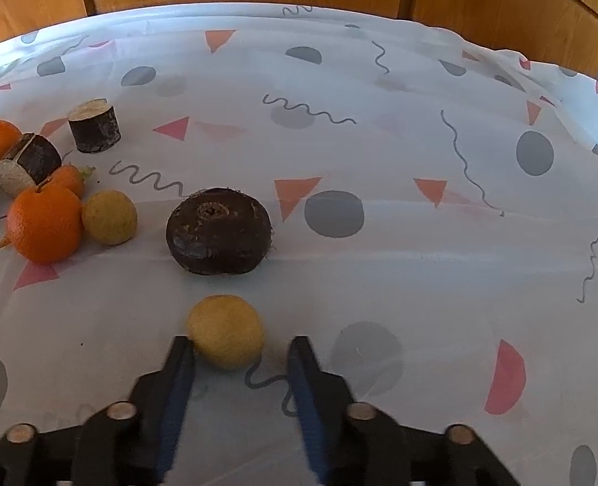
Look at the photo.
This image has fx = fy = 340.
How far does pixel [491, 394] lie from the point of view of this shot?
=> 5 inches.
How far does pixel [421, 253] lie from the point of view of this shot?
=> 6 inches.
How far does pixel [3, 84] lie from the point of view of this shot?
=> 8 inches.
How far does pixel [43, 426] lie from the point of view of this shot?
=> 3 inches.
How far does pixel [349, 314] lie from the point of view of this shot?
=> 5 inches.
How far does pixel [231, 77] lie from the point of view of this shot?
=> 10 inches.
